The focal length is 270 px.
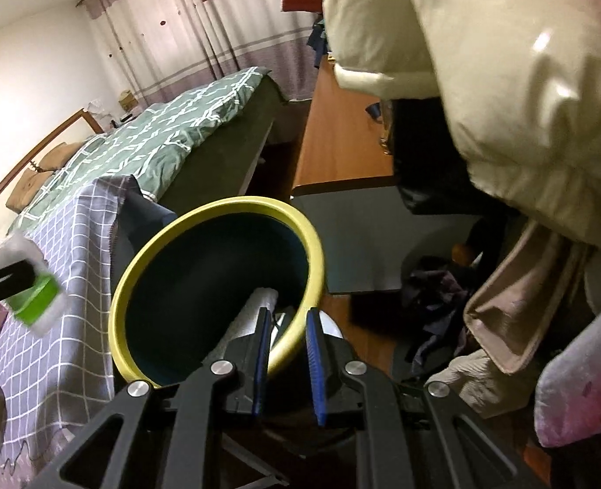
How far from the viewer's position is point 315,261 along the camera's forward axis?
21.8cm

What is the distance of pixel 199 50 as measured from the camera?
2.182 metres

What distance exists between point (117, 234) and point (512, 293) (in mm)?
483

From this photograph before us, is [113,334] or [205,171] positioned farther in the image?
[205,171]

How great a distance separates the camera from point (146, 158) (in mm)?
864

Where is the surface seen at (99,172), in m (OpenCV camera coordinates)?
(-1.091, -0.407, 1.138)

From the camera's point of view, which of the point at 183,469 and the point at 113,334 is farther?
the point at 113,334

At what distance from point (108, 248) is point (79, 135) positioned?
2958mm

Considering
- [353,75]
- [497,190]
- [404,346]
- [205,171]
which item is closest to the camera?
[497,190]

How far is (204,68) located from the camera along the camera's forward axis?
7.691 feet

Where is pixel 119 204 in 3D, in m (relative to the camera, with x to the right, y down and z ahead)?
(-0.310, -0.071, 0.384)

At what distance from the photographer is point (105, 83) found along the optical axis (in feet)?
7.477

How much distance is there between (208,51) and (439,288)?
298.7 cm

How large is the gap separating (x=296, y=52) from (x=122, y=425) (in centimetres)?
288.0

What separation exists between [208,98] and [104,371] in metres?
1.580

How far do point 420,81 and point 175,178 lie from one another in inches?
34.08

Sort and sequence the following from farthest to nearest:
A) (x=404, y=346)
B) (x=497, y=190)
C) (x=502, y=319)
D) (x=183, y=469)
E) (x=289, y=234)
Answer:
(x=404, y=346), (x=289, y=234), (x=502, y=319), (x=497, y=190), (x=183, y=469)

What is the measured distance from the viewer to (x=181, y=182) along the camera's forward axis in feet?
2.862

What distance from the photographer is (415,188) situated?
27.8 cm

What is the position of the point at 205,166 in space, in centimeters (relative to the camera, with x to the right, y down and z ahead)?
(-38.0, -31.7, 101.2)

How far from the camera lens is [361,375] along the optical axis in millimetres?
73

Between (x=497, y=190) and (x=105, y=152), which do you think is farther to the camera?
(x=105, y=152)

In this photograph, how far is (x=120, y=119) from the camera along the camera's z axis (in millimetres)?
2595
